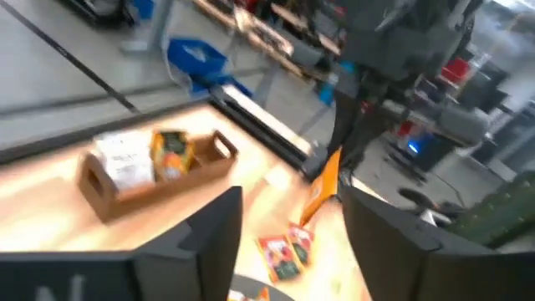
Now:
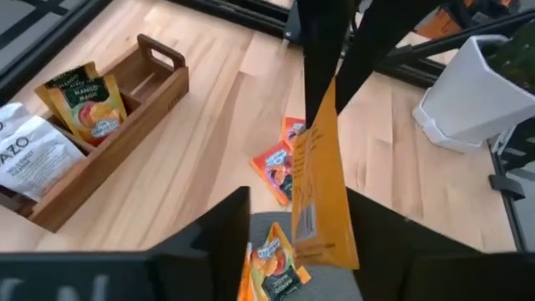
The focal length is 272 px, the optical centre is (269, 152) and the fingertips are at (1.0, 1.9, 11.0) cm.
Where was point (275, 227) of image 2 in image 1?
[265, 291]
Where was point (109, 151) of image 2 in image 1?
[167, 187]
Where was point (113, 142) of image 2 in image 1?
[172, 182]
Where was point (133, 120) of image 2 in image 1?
[190, 175]
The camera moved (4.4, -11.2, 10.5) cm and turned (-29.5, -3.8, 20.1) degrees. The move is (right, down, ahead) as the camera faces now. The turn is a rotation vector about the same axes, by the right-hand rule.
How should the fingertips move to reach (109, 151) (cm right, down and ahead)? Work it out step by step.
Same point in image 1: (167, 187)
Lens distortion: small
With the camera's turn undone = (167, 187) rotated by (29.5, 3.8, -20.1) degrees = (177, 77)
Disparity in y = 77 - 151 = -74 px
Pixels from centre = 77 - 152 = -75 px
Depth = (focal length × move down - pixels from centre × move ahead) / disparity = (272 × (-11.2) - (-75) × 10.5) / (-74) = (-3046.4 - (-787.5)) / (-74) = -2258.9 / (-74) = 30.5 cm
Right of the camera ≈ -18.1 cm
Down from the camera ≈ -0.1 cm
From the fingertips = (right, down, depth) - fingertips = (-18.1, -0.1, 30.5) - (1.0, 1.9, 11.0) = (-19.1, -2.0, 19.5) cm
Is that point where the fingertips would close? no
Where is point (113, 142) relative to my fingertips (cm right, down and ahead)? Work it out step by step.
Same point in image 1: (172, 182)
Lens distortion: small
With the camera's turn undone = (172, 182) rotated by (29.5, 3.8, -20.1) degrees = (179, 70)
Disparity in y = 70 - 142 = -72 px
Pixels from centre = 70 - 152 = -82 px
Depth = (focal length × move down - pixels from centre × move ahead) / disparity = (272 × (-11.2) - (-82) × 10.5) / (-72) = (-3046.4 - (-861)) / (-72) = -2185.4 / (-72) = 30.4 cm
Right of the camera ≈ -17.7 cm
Down from the camera ≈ -1.2 cm
From the fingertips = (right, down, depth) - fingertips = (-17.7, -1.2, 30.4) - (1.0, 1.9, 11.0) = (-18.7, -3.1, 19.4) cm
Is that point where the fingertips would close? no
